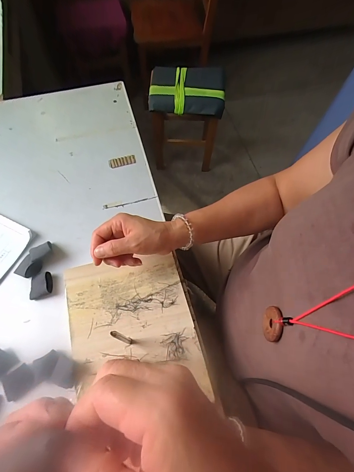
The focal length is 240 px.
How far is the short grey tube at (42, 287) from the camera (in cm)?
41.3
